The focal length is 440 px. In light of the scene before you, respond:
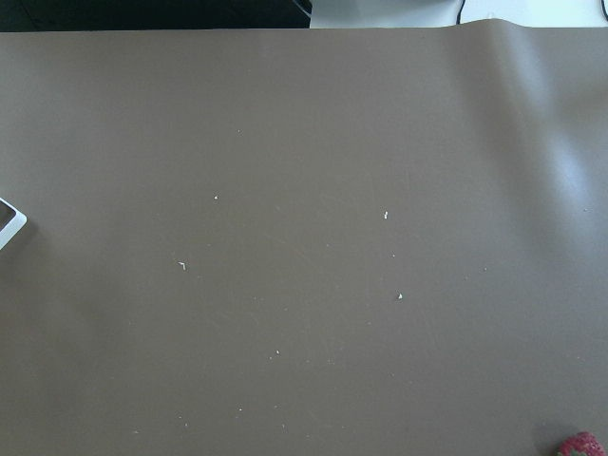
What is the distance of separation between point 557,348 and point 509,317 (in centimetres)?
4.5

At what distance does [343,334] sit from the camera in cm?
34.8

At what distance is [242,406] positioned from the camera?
1.061 ft

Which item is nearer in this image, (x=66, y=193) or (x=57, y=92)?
(x=66, y=193)

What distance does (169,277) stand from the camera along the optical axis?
0.347 metres

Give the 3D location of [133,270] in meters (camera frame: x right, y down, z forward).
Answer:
(-0.134, 0.031, 0.346)

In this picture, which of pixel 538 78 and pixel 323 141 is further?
pixel 538 78

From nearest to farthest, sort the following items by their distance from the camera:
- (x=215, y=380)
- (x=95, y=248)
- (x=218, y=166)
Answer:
(x=215, y=380) → (x=95, y=248) → (x=218, y=166)

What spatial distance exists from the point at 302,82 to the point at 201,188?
143mm

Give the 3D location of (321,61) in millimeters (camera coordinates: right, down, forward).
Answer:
(17, -164, 429)

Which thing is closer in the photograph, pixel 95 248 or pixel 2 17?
pixel 95 248

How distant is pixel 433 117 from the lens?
0.422 m

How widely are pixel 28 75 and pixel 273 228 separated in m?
0.259

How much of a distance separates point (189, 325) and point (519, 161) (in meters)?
0.331

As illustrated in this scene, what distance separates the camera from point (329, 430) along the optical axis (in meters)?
0.324

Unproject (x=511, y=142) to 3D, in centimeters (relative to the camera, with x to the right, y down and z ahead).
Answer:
(19.8, -8.5, 42.3)

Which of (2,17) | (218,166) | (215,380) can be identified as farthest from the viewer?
(2,17)

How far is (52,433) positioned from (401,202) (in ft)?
1.048

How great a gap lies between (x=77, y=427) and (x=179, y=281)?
0.121m

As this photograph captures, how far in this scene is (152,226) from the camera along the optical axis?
0.359m

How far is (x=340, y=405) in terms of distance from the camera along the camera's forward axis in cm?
33.1

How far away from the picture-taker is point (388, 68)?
43.5cm

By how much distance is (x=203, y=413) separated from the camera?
1.046ft
